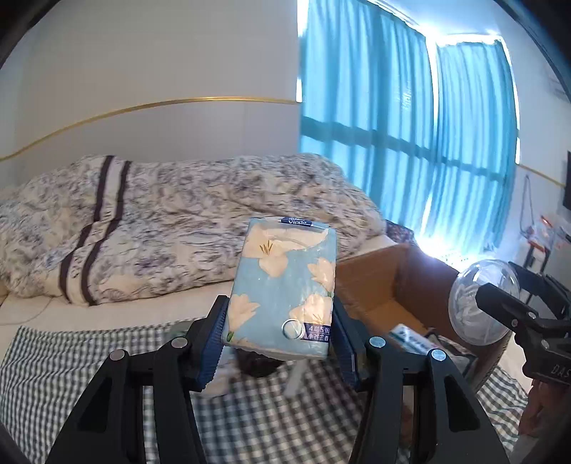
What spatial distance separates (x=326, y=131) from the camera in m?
1.334

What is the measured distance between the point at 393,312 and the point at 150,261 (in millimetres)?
580

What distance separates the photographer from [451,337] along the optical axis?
0.299 meters

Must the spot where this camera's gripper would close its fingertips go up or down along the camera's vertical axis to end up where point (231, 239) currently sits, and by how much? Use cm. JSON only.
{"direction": "up", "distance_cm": 4.9}

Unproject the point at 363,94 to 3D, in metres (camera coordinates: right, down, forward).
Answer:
(0.645, -1.129, 1.271)

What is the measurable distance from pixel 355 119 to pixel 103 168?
1.571 metres

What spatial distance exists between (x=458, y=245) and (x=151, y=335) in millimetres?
2483

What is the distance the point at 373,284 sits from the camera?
38.3 cm

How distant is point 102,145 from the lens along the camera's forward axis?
0.850 meters

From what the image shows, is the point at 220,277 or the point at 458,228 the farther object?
the point at 458,228

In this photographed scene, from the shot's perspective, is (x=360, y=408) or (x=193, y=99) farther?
(x=193, y=99)

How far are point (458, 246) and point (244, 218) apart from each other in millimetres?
2194

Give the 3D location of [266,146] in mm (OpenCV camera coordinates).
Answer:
(-61, -577, 1206)

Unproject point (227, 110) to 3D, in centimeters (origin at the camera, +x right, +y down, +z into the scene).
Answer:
(-27.4, -74.7, 103.8)

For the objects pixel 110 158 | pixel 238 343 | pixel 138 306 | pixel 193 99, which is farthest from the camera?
pixel 193 99

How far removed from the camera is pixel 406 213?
1.945 metres

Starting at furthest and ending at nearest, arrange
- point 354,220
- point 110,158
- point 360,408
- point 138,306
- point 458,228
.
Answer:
point 458,228 > point 110,158 > point 354,220 > point 138,306 > point 360,408

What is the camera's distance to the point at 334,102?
1.257m

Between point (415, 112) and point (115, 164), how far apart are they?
2.260 m

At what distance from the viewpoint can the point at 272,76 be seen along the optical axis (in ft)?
3.344

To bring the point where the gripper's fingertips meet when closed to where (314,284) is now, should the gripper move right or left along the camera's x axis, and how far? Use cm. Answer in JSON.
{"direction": "right", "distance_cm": 1.8}

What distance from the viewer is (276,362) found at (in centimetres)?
31.3

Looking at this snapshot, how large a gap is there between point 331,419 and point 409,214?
2.221 meters

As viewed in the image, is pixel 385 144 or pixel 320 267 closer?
pixel 320 267

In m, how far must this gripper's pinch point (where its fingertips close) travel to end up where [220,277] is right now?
0.404

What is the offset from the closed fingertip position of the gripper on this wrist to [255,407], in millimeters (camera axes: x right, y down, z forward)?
(-31, 200, 125)

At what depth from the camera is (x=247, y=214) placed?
2.293 ft
